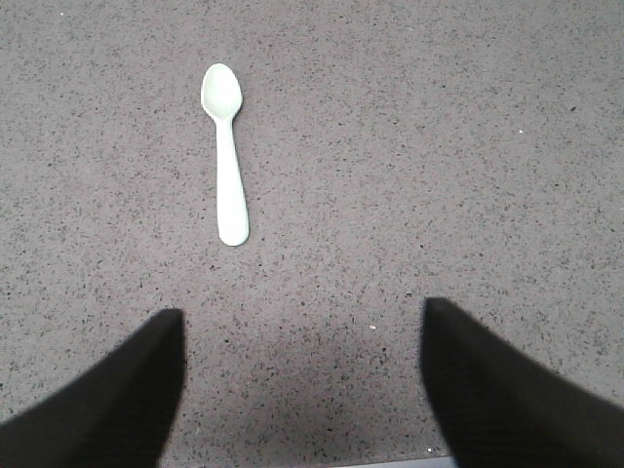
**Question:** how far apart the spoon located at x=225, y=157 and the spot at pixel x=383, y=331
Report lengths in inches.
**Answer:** Around 6.7 in

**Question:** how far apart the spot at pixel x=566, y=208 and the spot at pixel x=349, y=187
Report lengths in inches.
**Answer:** Around 6.4 in

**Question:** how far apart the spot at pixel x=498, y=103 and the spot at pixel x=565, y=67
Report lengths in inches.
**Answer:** Around 3.0 in

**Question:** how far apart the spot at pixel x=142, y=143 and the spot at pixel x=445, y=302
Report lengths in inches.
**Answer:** Around 12.4 in

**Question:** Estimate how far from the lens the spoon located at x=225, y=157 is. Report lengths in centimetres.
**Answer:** Around 36.3 cm

